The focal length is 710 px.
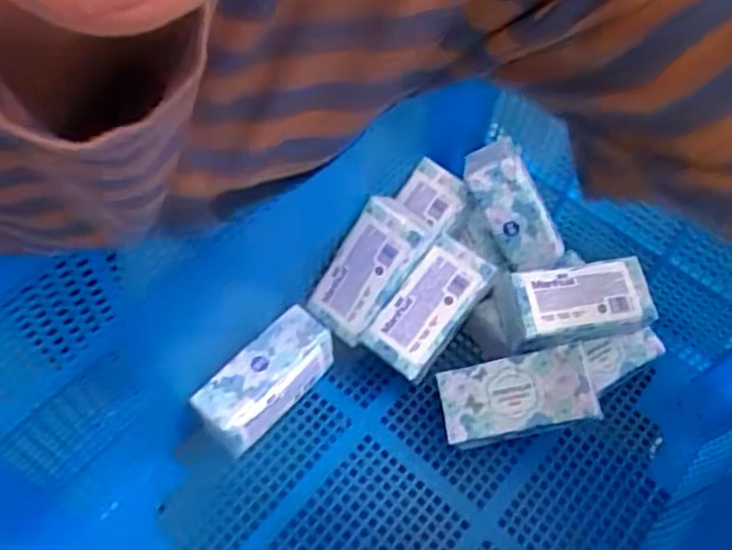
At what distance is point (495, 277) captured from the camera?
0.864 metres

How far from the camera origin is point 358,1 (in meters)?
0.238

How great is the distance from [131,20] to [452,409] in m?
0.744

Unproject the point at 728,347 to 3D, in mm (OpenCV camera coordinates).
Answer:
(450, 90, 883)

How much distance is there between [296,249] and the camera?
892 millimetres

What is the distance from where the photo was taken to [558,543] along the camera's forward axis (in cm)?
84.5

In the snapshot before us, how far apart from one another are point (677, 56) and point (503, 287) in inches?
26.21

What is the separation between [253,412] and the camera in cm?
81.9

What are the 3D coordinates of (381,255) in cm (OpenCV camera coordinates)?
(1.8, -2.4, 86.2)

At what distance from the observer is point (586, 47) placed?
0.231 meters

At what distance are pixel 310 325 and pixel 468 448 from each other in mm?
248

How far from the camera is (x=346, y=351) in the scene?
925 millimetres

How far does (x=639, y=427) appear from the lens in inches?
35.72

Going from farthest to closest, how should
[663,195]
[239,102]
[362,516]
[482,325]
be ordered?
[482,325] > [362,516] > [239,102] > [663,195]

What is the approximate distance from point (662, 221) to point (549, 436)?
29.8cm

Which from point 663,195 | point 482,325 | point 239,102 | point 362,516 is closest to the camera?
point 663,195

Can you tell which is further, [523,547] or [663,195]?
[523,547]

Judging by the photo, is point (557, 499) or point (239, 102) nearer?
point (239, 102)

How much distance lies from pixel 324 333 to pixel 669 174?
25.97 inches

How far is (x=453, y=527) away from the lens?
33.02 inches

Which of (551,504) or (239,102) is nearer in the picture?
(239,102)

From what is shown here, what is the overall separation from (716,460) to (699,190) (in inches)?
27.93

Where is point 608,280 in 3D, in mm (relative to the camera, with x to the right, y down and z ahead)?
(293, 7, 861)
